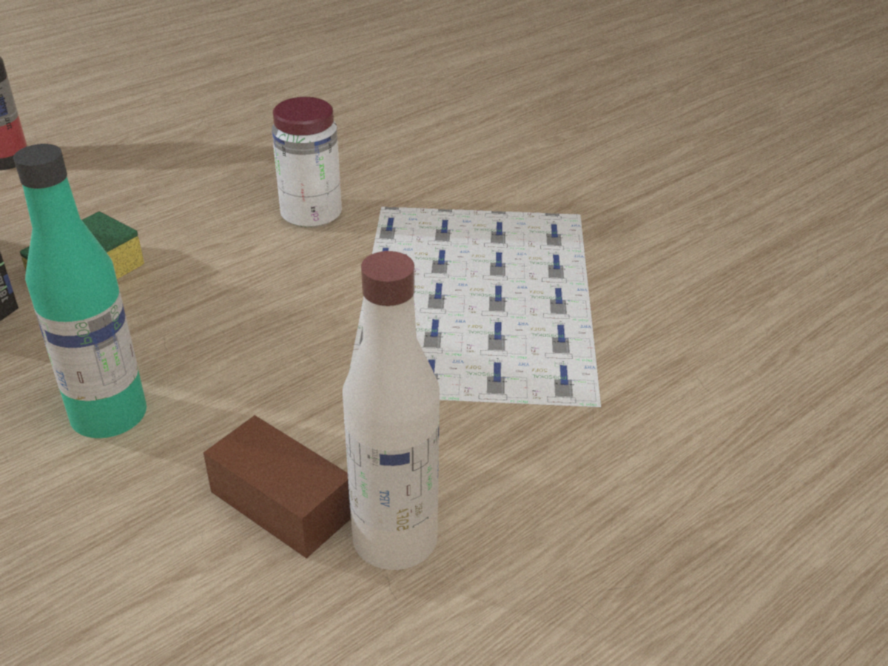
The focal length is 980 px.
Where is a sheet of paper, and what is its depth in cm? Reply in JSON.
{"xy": [498, 303], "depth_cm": 90.5}
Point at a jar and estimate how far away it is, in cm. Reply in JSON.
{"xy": [306, 161], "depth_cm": 94.8}
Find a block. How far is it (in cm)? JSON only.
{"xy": [280, 485], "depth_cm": 67.1}
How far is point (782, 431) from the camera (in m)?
0.779
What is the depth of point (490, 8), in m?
1.491
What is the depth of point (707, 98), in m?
1.253
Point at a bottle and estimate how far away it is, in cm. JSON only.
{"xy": [391, 423], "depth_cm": 58.1}
